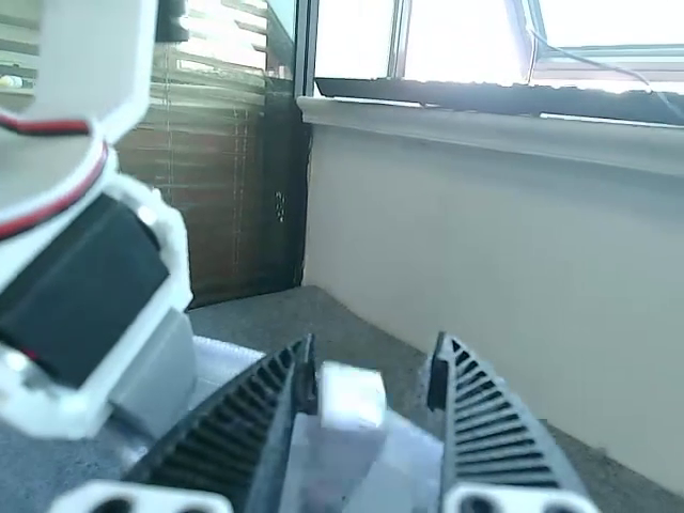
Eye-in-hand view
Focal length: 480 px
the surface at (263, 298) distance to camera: 0.714 meters
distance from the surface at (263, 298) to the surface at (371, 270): 0.178 meters
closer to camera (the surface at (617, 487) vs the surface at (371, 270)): the surface at (617, 487)
